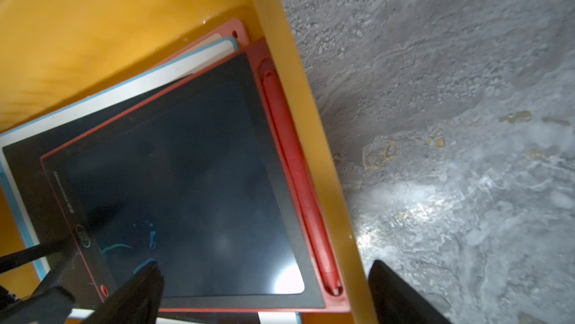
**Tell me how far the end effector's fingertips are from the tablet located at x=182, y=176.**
8.0 centimeters

